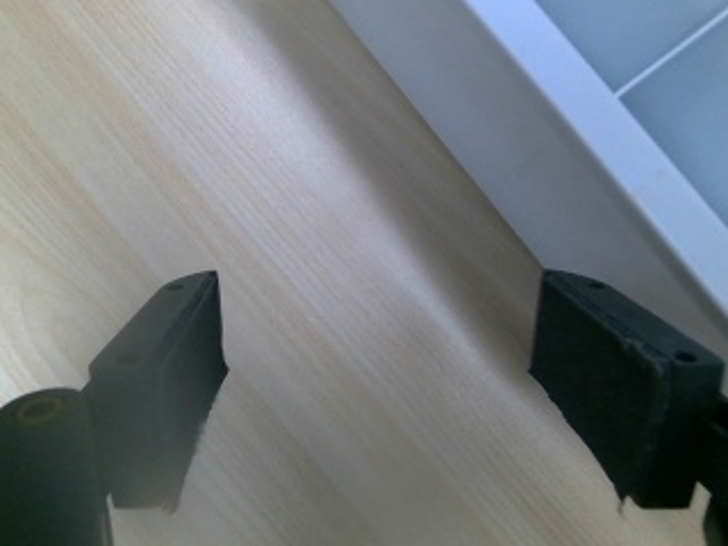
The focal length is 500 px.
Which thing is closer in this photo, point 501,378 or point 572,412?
point 572,412

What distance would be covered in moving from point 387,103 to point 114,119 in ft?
0.306

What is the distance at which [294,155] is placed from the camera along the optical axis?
165 mm

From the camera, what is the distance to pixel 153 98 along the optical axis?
16.5cm

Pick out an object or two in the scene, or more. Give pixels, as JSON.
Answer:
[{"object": "tray wall", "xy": [581, 171]}]

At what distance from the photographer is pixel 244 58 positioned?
0.167m

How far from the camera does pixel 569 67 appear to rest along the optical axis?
8.6cm

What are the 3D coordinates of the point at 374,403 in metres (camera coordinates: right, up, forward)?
(0.003, -0.042, 0.160)

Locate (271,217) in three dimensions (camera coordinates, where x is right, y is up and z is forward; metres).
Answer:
(-0.031, 0.019, 0.163)

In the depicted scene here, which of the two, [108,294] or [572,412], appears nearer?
[572,412]

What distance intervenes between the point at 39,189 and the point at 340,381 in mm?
120

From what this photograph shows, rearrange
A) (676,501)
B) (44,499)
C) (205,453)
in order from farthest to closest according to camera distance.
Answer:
(205,453)
(676,501)
(44,499)

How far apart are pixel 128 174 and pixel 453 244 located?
11.2cm

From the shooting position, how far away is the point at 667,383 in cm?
6.8

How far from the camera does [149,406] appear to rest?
6.5 centimetres

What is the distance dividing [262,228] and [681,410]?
126 mm

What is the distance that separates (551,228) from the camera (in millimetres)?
139

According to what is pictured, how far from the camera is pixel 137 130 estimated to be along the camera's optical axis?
0.164m
